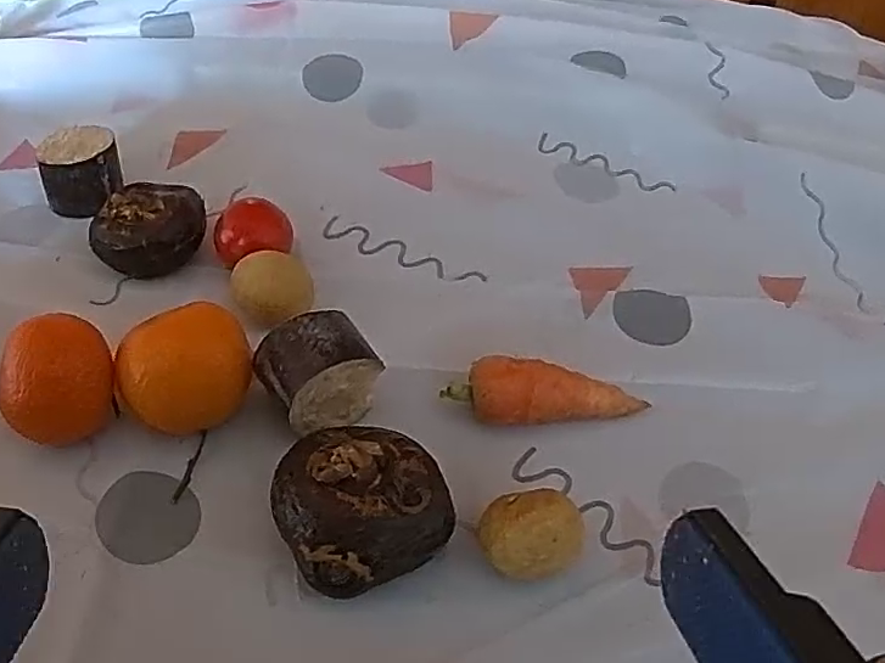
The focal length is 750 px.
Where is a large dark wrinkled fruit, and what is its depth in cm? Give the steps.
Location: (358, 498)
Edges: (283, 538), (437, 466)
Apparent span = √((437 - 283)² + (538 - 466)²) = 170 px
Physical span ≈ 4.4 cm
Depth = focal length × physical span / apparent span = 750 × 4.4 / 170 = 19.4 cm
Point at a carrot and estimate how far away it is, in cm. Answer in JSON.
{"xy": [507, 388], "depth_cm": 22.0}
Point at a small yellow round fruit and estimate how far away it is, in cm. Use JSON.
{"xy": [527, 532], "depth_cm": 17.8}
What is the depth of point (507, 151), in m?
0.341
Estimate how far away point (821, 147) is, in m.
0.327
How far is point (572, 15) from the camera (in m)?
0.384
